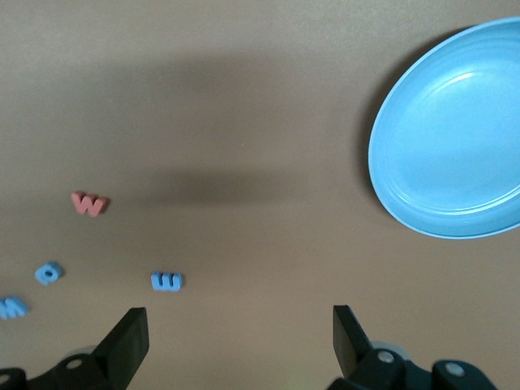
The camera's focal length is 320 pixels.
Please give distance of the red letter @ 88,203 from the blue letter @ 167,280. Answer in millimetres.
130 millimeters
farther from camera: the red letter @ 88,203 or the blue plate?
The red letter
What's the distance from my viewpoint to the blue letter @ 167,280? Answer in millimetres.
389 millimeters
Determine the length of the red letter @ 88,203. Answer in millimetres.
37 millimeters
